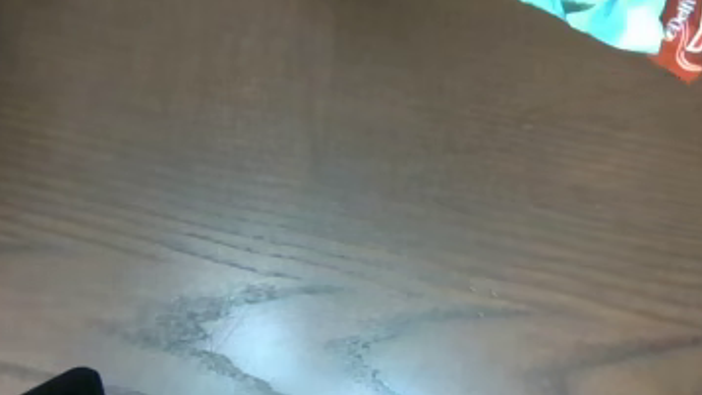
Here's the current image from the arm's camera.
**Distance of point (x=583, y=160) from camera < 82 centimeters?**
Yep.

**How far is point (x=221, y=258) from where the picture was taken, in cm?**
Maybe 33.7 centimeters.

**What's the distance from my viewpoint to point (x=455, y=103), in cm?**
Close to 32.9 centimeters.

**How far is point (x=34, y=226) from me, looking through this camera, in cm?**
It's roughly 33.4 centimeters from the lens.

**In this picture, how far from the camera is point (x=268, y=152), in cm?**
That's 33.1 centimeters.

